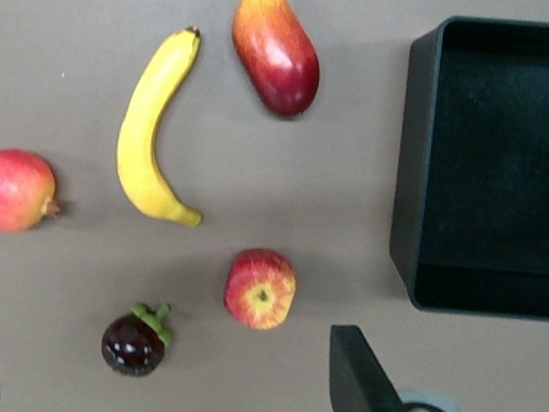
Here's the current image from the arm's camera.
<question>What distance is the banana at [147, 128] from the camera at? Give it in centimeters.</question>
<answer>Somewhere near 52.3 centimeters.</answer>
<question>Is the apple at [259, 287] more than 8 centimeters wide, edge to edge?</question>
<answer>no</answer>
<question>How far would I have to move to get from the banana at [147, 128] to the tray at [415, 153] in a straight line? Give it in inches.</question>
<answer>About 9.4 inches, straight-line.</answer>
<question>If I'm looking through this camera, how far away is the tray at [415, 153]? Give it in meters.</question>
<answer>0.485 meters from the camera.</answer>
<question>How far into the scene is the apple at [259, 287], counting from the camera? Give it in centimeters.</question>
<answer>It's 50.4 centimeters away.</answer>
